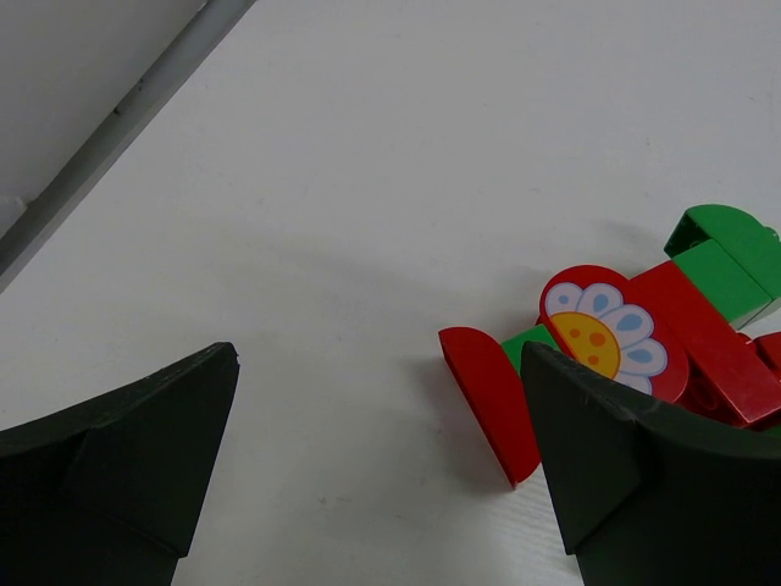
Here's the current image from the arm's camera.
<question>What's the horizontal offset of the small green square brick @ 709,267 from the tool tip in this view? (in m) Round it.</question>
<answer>0.13 to the right</answer>
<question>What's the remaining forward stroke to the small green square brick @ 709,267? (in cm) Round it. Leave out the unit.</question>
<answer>4</answer>
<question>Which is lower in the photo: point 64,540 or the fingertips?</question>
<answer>point 64,540</answer>
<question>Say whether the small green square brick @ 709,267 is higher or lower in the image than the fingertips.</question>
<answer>higher</answer>
